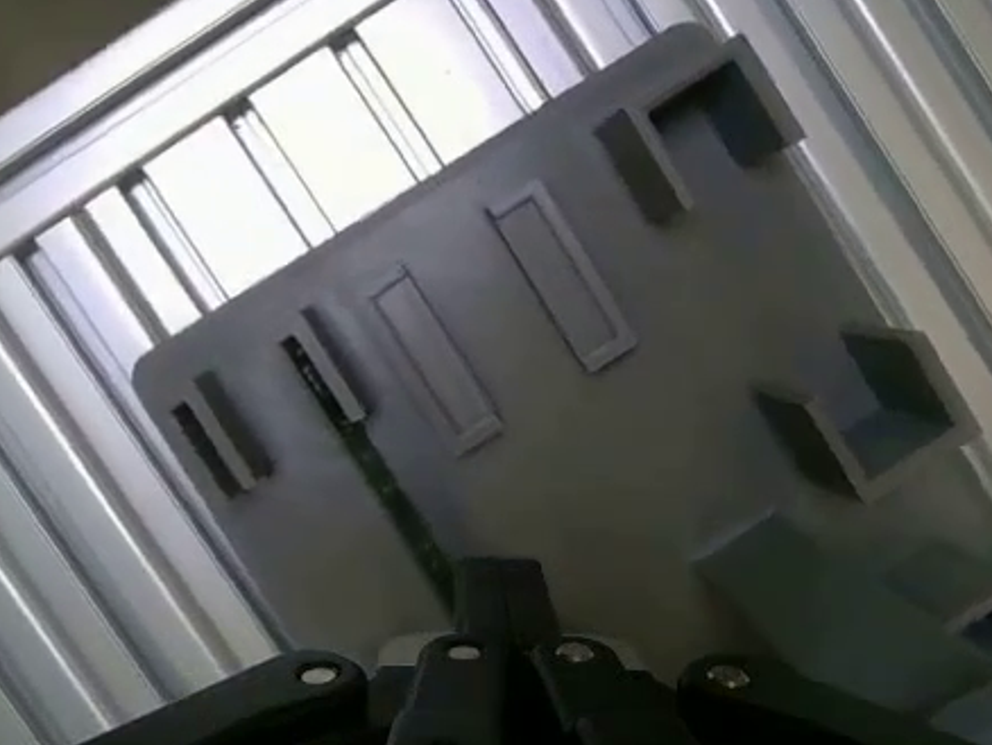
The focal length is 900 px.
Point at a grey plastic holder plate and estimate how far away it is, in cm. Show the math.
Pixel: (560, 334)
Opposite edges: (284, 634), (863, 293)
Size in pixels = sqrt((863 - 284)**2 + (634 - 293)**2) = 672 px
Physical size ~ 20.7 cm
Distance = focal length * physical size / size in pixels = 900 * 20.7 / 672 = 27.7 cm
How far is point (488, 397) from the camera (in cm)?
26.9
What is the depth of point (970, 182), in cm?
28.2
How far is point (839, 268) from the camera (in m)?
0.274
